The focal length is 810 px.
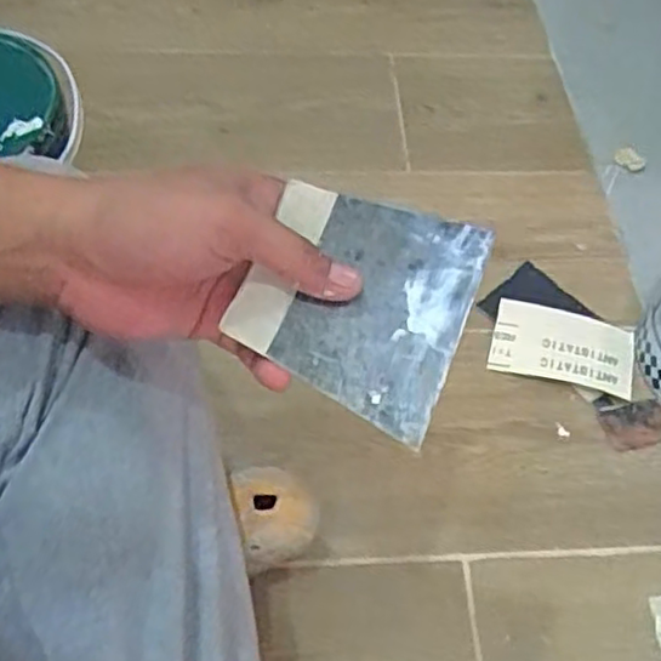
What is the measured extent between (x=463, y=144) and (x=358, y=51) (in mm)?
191

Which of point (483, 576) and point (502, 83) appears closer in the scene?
point (483, 576)

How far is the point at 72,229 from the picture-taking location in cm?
33.6

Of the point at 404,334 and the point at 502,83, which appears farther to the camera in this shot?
the point at 502,83

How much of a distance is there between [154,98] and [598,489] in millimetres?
646

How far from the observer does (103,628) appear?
1.261 ft

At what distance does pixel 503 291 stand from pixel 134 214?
1.559ft

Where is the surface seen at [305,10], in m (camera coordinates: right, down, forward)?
(-0.033, -0.423, 1.052)

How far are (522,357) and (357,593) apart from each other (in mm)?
249

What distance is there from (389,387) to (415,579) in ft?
0.946

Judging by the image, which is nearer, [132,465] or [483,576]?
[132,465]

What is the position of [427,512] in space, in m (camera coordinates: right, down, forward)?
(0.075, 0.139, 0.626)

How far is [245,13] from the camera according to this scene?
1.043 m

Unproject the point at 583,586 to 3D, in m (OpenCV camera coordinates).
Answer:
(0.185, 0.186, 0.594)

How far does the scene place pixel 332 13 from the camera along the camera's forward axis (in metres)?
1.035

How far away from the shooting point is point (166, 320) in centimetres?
37.0

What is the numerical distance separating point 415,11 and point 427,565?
0.743 m

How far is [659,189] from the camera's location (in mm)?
822

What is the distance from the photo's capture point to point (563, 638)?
0.574 metres

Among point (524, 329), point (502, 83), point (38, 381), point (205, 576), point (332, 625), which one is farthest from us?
point (502, 83)

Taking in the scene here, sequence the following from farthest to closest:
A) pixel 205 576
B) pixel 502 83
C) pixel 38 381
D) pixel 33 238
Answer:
pixel 502 83 > pixel 205 576 > pixel 38 381 > pixel 33 238

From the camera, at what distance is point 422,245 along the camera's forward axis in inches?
14.88

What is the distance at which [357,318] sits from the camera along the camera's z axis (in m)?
0.365
